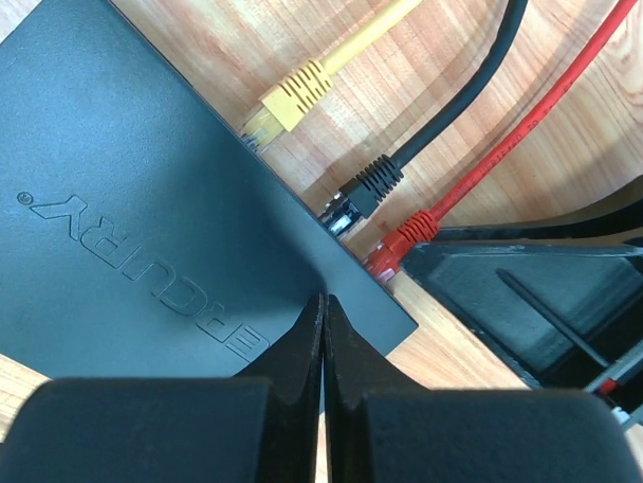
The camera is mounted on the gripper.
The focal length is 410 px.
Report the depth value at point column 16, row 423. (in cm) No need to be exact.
3 centimeters
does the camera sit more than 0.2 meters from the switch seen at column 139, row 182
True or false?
false
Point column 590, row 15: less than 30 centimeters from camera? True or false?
true
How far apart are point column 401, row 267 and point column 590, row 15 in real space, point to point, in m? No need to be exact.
0.13 meters
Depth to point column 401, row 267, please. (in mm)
158 millimeters
